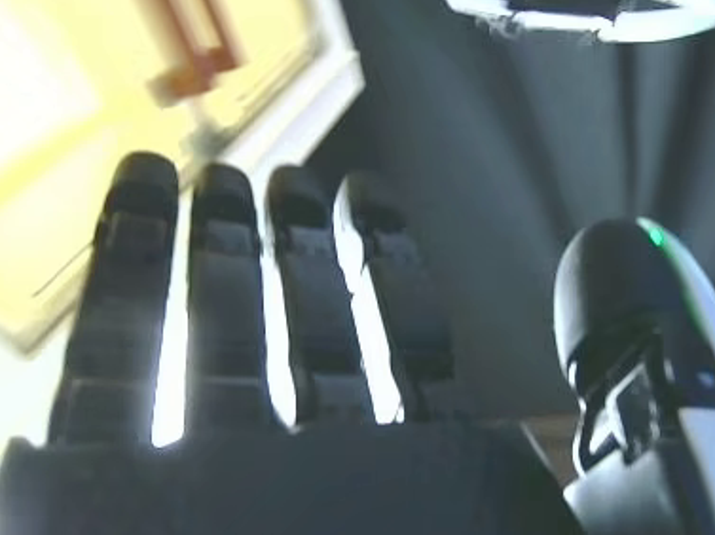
Question: Which of pixel (465,329) or pixel (708,186) is the shorter distance from the camera? Format: JSON
Answer: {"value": "pixel (708,186)"}

Question: What's the range from the camera to pixel (440,126)? (in inches) Format: JSON
Answer: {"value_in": 31.3}

Question: i need the depth for pixel (514,80)
(in inches) Format: JSON
Answer: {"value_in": 29.6}

Question: Depth reading at pixel (647,141)? (in inches) Format: JSON
Answer: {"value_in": 30.0}

Question: How far do you reckon pixel (708,186) is from pixel (640,105)? (in inches) Format: JSON
Answer: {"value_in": 6.2}

Question: Tell me how far into the scene pixel (640,105) sits, measured from the camera. (in inches) Format: JSON
Answer: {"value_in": 29.2}

Question: does pixel (433,118) sit further than 14 inches away from the lens
Format: JSON
Answer: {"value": true}

